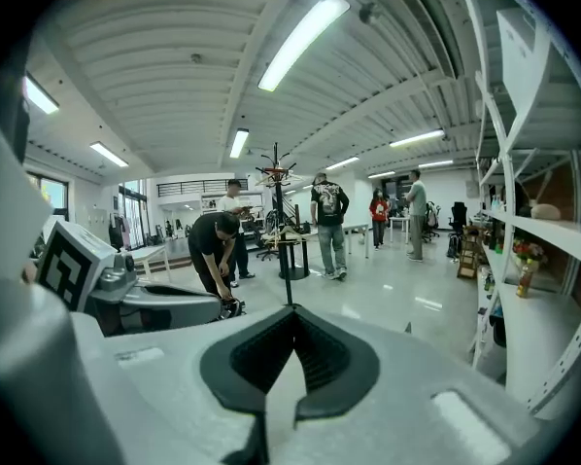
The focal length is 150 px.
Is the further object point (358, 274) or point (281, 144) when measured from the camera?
point (281, 144)

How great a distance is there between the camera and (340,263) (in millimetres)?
2137

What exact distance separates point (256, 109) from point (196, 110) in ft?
3.13

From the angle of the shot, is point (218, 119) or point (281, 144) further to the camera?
point (281, 144)

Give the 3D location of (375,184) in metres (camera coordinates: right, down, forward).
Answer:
(3.182, -1.820, 4.881)

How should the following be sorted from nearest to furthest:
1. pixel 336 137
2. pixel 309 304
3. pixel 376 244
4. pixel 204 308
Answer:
pixel 204 308 → pixel 309 304 → pixel 336 137 → pixel 376 244

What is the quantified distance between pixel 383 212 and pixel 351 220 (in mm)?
1746

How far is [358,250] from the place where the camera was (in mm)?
3513

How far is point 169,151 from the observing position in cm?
256.1

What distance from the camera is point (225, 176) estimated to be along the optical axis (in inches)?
171.78

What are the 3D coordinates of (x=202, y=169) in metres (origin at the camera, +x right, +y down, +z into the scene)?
(-2.560, -1.820, 3.731)

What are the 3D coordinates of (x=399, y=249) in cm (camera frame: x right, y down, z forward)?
(276.1, 42.8, 316.4)

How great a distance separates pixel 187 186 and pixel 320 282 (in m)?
4.96

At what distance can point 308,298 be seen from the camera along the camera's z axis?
1.76 meters

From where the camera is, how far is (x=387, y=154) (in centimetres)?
387.4

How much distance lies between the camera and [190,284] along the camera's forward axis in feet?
7.46

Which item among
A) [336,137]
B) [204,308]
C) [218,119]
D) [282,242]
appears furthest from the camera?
[336,137]

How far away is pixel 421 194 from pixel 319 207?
205.7 centimetres

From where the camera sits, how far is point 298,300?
1.74 metres

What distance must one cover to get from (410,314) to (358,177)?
4.98 m

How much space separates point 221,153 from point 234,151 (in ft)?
2.29

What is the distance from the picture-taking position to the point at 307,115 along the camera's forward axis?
228.3cm

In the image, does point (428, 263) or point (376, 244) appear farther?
point (376, 244)
